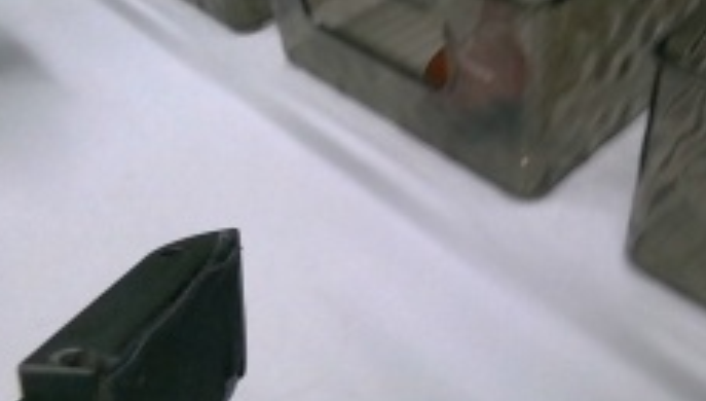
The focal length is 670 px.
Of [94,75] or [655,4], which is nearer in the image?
[655,4]

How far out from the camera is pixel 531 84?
19.6 cm

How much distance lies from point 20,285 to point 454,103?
0.530 ft

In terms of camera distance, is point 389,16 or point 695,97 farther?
point 389,16

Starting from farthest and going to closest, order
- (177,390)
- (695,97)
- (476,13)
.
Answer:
1. (476,13)
2. (695,97)
3. (177,390)

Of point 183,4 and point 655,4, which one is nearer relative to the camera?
point 655,4

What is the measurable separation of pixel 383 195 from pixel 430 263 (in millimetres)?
37

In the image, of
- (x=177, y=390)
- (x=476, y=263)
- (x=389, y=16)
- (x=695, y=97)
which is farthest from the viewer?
(x=389, y=16)

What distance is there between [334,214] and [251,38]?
13.5 centimetres

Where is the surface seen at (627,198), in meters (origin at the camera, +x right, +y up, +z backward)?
(0.095, 0.001, -0.223)

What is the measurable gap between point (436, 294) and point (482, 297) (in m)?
0.015

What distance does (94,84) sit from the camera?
0.330 m

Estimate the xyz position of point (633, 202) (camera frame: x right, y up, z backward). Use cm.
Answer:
(8.3, 0.0, -18.9)

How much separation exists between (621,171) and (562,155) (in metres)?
0.026

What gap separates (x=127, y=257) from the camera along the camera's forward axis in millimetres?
244

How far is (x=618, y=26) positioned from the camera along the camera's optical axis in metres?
0.207

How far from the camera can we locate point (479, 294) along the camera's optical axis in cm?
20.5

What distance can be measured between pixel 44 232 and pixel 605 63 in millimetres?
209

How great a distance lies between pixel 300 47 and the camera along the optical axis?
0.299 meters

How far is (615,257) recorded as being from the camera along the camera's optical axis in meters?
0.206

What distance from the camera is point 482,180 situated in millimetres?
241

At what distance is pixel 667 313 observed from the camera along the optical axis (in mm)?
188

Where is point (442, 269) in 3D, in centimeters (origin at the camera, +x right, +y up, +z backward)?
(3.0, -2.3, -21.5)
